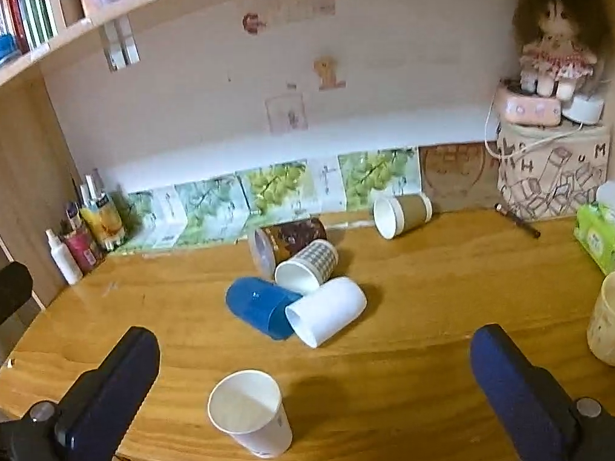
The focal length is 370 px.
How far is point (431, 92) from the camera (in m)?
0.63
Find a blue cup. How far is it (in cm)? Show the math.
Position in the image: (258, 302)
Edge pixels: (253, 327), (271, 283)
Apparent size = sqrt((271 - 253)^2 + (327 - 283)^2) = 48 px
Physical size ≈ 6.3 cm
Depth = focal length * physical size / apparent size = 370 * 6.3 / 48 = 48.6 cm
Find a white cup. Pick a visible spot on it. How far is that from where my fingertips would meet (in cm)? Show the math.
Where the fingertips would meet: at (319, 322), depth ≈ 12.9 cm
White cup: at (335, 305), depth ≈ 45.7 cm
Forward = object depth - fingertip depth = 45.7 - 12.9 = 32.8 cm
Right of the fingertips ≈ 2.3 cm
Down from the fingertips ≈ 6.9 cm
Straight-line distance = sqrt(forward^2 + right^2 + down^2) = sqrt(32.8^2 + 2.3^2 + 6.9^2) = 33.6 cm
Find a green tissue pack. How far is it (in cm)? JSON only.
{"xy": [611, 231], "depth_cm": 41.2}
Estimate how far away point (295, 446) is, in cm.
34.5
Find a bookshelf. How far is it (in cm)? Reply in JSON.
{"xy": [6, 130], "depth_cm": 56.2}
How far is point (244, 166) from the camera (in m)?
0.75
